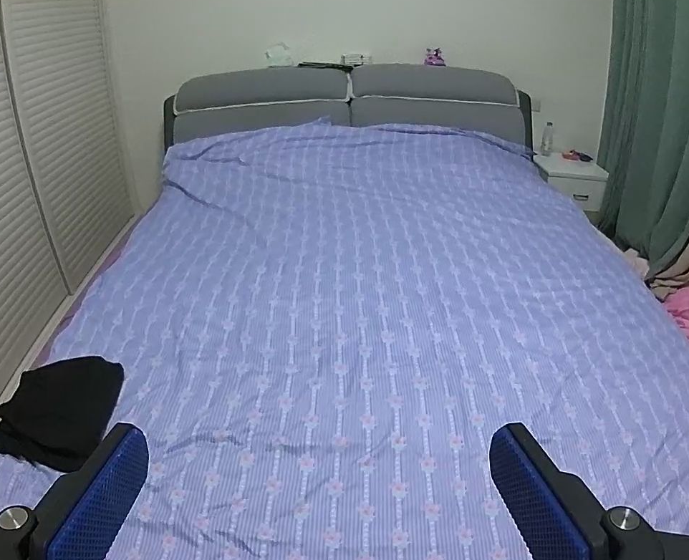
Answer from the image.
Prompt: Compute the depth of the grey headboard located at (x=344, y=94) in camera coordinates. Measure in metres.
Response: 2.10

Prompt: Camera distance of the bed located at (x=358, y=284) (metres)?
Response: 1.12

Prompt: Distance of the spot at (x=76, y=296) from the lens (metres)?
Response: 1.93

